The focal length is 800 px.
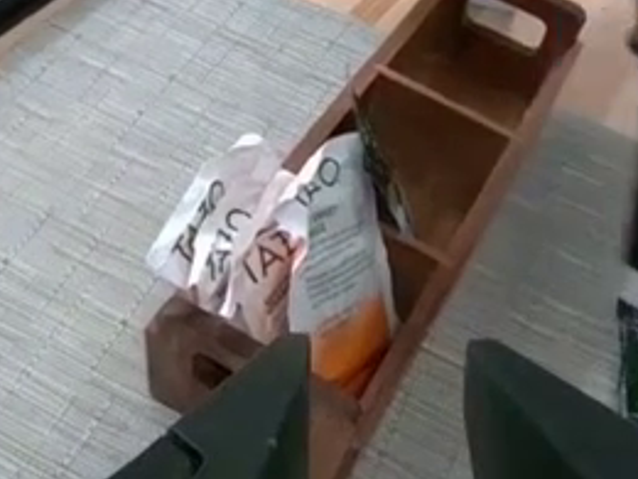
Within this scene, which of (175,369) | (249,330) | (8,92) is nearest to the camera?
(249,330)

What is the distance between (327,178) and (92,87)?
16.4 cm

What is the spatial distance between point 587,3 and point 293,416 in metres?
0.471

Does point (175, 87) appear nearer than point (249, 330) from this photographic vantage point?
No

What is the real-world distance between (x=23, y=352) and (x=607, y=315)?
0.241m

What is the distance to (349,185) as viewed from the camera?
282 millimetres

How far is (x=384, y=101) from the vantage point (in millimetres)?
359

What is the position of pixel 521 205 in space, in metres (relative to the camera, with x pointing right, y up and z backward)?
(0.096, 0.016, -0.377)

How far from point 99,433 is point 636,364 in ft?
0.712

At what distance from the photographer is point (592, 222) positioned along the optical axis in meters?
0.377

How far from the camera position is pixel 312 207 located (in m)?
0.265

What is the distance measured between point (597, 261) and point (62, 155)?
24.7cm

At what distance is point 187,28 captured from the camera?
42.0 centimetres

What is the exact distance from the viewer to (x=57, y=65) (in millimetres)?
390

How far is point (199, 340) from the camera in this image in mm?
251

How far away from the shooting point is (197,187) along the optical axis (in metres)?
0.262

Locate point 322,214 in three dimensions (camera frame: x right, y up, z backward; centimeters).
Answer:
(0.1, 0.8, -26.8)

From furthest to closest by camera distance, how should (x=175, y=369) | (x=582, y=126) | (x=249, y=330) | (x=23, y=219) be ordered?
(x=582, y=126) > (x=23, y=219) > (x=175, y=369) > (x=249, y=330)

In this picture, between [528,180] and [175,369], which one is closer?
[175,369]

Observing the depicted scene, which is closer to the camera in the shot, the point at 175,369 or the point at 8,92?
the point at 175,369

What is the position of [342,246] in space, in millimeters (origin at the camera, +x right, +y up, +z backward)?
(8, -2, -264)

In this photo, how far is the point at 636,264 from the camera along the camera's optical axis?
272 mm

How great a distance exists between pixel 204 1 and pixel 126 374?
0.747ft
